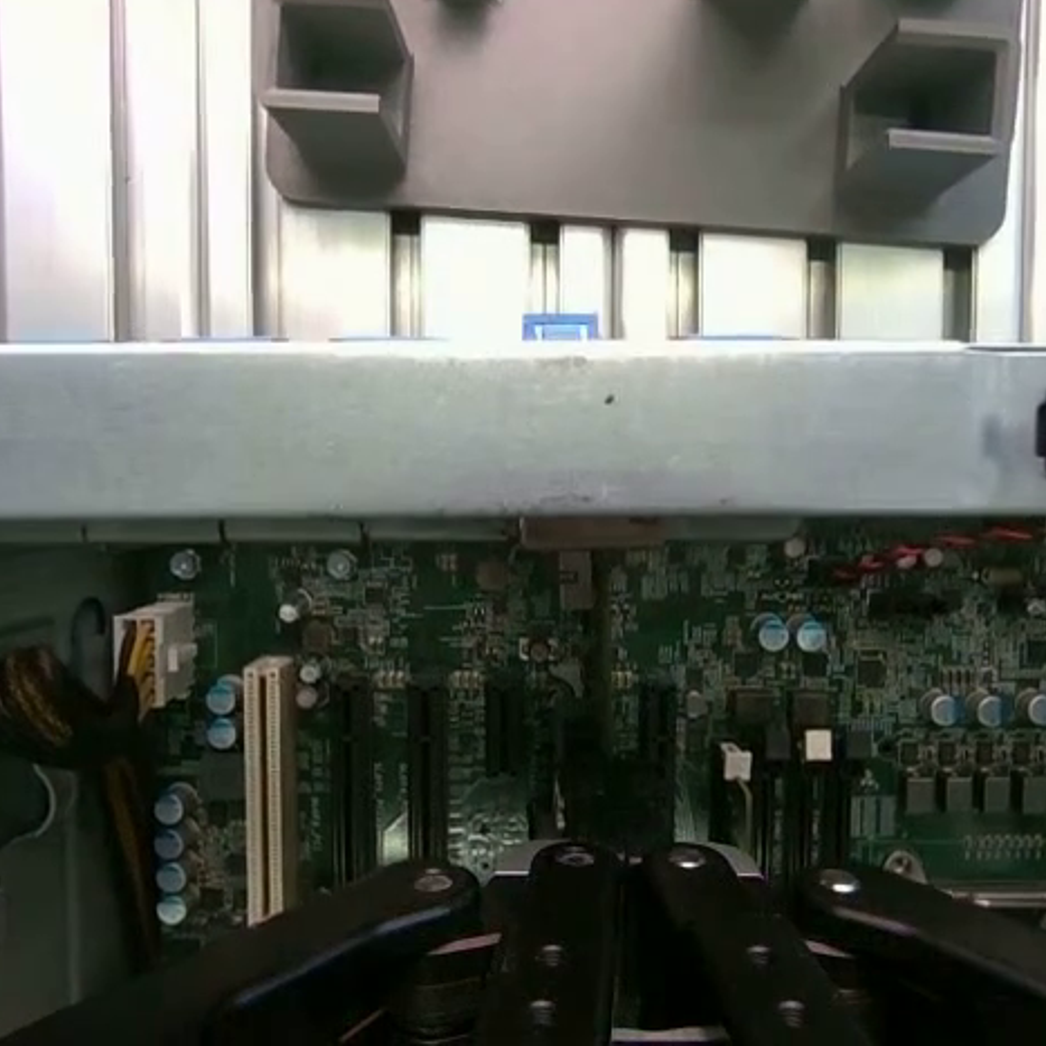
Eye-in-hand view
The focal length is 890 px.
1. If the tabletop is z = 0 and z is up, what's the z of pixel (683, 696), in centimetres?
Measured up from the tabletop, pixel (683, 696) is at 2.2 cm.
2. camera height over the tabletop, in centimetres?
The lens's height over the tabletop is 25.5 cm.
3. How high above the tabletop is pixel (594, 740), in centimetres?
Relative to the tabletop, the height of pixel (594, 740) is 2.5 cm.
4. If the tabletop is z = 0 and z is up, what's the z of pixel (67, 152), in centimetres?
Pixel (67, 152) is 0.0 cm above the tabletop.
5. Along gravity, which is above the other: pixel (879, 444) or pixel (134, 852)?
The one that's higher is pixel (879, 444).
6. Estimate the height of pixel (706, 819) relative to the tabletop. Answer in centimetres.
Measured up from the tabletop, pixel (706, 819) is at 2.4 cm.
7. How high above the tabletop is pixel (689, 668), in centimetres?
Pixel (689, 668) is 2.2 cm above the tabletop.
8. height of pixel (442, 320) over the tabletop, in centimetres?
Relative to the tabletop, the height of pixel (442, 320) is 0.0 cm.
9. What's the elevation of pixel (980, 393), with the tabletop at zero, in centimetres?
Relative to the tabletop, the height of pixel (980, 393) is 17.0 cm.
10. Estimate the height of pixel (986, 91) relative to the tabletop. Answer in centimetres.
Pixel (986, 91) is 3.6 cm above the tabletop.
